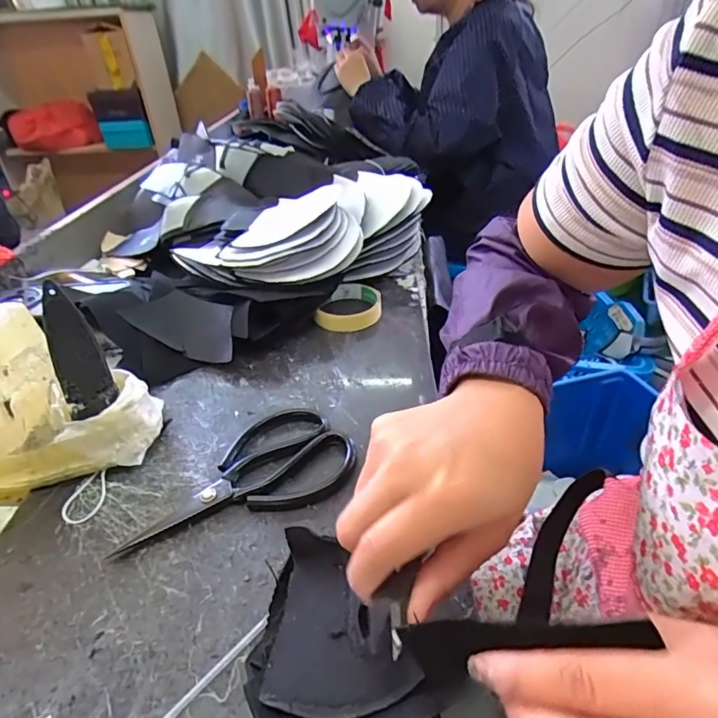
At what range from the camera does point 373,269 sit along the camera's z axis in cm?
65.1

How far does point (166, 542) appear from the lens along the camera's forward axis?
0.349 m

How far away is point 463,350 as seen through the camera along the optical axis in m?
0.282

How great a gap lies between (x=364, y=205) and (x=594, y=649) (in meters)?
0.573

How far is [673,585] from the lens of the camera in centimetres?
20.2

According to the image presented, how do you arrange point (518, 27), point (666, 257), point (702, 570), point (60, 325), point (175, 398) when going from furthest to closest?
point (518, 27) → point (175, 398) → point (60, 325) → point (666, 257) → point (702, 570)

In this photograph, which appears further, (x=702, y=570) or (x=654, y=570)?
(x=654, y=570)

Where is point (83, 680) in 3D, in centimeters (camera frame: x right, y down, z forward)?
(-15.8, 18.5, 27.8)

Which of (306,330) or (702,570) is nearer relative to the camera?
(702,570)

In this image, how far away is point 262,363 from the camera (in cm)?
52.4

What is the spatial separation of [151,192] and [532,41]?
855 millimetres

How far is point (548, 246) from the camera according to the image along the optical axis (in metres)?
0.352

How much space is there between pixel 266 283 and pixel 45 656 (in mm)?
396

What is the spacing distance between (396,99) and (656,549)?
108.7 cm

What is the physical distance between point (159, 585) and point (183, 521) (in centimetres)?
4.6

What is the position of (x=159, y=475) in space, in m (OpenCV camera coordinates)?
(-0.166, 0.096, 0.401)

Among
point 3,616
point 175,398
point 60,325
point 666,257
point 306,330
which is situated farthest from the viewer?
point 306,330

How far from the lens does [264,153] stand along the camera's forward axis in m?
0.708

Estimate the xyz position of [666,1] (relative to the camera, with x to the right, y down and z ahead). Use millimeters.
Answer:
(1304, -1513, 2048)

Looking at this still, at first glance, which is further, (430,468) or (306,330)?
(306,330)

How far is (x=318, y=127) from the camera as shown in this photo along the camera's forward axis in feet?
3.637

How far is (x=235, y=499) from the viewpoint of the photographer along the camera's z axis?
0.371 metres

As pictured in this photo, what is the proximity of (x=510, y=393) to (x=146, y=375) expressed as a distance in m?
0.385
